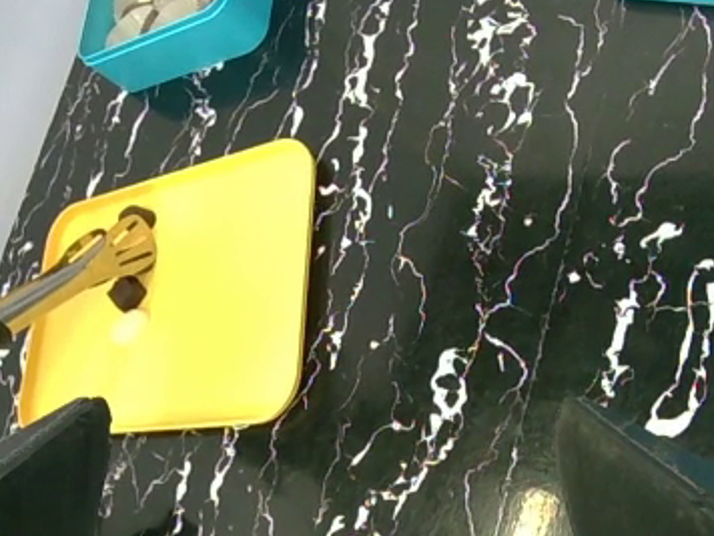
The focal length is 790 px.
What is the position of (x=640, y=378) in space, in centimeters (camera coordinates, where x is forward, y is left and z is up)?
(42.1, -15.2, -6.0)

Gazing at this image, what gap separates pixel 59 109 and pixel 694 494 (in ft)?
2.773

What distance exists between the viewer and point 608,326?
440mm

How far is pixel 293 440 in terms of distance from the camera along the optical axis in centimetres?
52.8

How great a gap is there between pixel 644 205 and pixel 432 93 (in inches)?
7.13

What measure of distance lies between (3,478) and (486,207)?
43.4 centimetres

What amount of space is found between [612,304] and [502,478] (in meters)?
0.116

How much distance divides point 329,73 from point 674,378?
1.171 feet

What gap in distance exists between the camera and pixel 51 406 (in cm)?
67.5

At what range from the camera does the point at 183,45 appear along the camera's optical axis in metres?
0.690

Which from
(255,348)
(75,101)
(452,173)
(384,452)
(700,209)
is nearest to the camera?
(700,209)

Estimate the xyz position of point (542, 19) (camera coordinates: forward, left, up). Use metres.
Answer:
(0.537, -0.124, 0.166)

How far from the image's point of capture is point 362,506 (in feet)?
1.585

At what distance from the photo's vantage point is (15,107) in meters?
0.872

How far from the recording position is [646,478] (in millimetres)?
106

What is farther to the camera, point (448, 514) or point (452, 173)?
point (452, 173)

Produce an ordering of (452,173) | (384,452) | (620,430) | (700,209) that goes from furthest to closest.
(452,173) > (384,452) > (700,209) > (620,430)

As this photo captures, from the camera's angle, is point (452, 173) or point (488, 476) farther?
point (452, 173)

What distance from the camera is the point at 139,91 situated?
0.765 metres

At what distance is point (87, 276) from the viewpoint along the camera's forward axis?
610 mm

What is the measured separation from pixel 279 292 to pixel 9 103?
480 millimetres

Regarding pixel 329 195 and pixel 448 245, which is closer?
pixel 448 245

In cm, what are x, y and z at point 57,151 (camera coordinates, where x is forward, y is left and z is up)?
(81.0, 31.0, 11.9)
